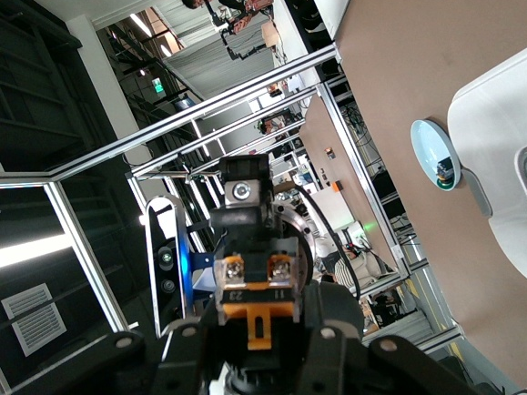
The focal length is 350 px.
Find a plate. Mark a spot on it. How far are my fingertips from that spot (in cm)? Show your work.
Where the fingertips would meet: at (270, 306), depth ≈ 16.4 cm
Plate: at (433, 148), depth ≈ 82.6 cm
Forward = object depth - fingertip depth = 82.6 - 16.4 = 66.2 cm
Right of the fingertips ≈ 34.0 cm
Down from the fingertips ≈ -12.8 cm
Distance = sqrt(forward^2 + right^2 + down^2) = sqrt(66.2^2 + 34.0^2 + (-12.8)^2) = 75.5 cm
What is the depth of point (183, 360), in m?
0.100
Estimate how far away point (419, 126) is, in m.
0.842
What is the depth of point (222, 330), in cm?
12.4
